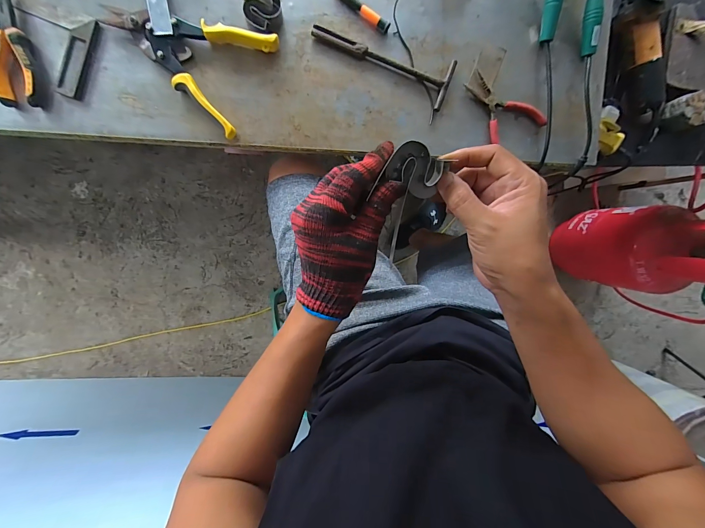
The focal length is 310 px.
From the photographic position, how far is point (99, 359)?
119.5 centimetres

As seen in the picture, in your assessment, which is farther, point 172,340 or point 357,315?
point 172,340

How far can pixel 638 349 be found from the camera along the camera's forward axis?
1473 millimetres

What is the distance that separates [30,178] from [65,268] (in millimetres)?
333

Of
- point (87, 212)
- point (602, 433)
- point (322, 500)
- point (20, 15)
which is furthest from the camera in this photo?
point (87, 212)

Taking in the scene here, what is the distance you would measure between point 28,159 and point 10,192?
0.142 metres

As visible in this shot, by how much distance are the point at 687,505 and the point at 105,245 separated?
1530 millimetres

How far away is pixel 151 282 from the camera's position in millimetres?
1193

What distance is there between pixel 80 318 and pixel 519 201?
1.511 metres

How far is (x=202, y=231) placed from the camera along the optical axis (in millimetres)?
1195

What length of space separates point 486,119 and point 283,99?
32.7 centimetres

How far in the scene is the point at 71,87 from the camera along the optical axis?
436mm

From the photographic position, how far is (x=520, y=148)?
0.520 meters

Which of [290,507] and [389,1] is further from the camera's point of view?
[389,1]

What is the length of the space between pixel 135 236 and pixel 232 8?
0.998m

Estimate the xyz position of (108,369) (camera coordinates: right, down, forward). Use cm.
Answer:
(-94.8, 40.9, 119.5)

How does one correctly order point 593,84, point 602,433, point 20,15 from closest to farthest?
point 602,433, point 20,15, point 593,84

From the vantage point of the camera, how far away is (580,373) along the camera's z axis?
277 millimetres

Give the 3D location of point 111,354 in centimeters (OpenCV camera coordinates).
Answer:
(-94.1, 35.1, 120.2)

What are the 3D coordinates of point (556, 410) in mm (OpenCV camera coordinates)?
(205, 148, 309)

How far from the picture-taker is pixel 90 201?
1.120 metres

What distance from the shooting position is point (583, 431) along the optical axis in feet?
0.945
